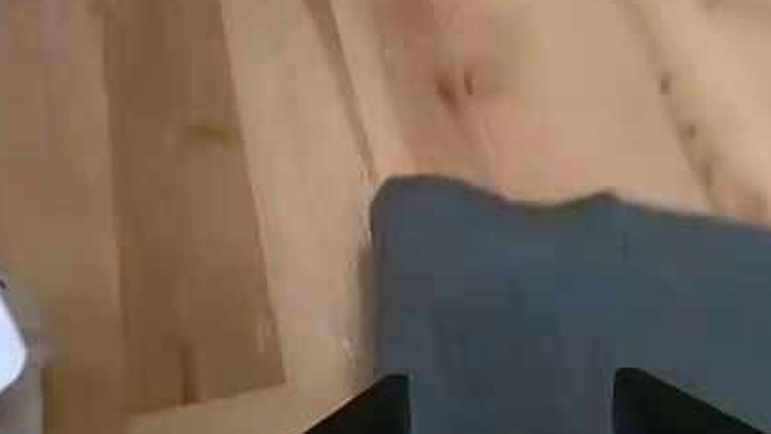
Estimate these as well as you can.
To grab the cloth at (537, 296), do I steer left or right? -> right
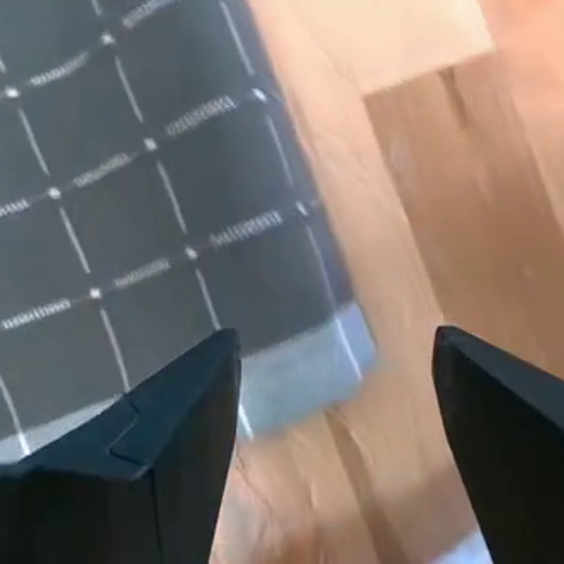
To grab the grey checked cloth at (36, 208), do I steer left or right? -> left
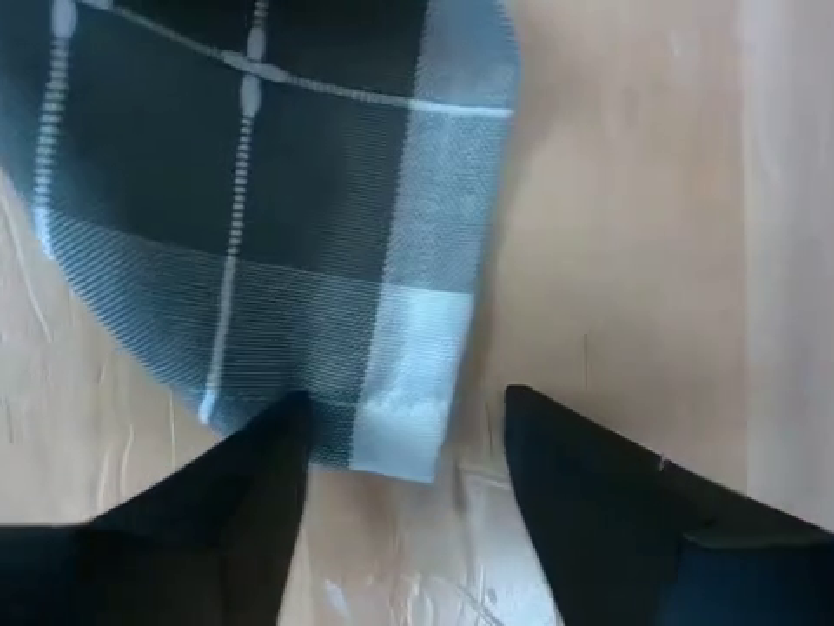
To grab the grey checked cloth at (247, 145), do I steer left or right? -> left
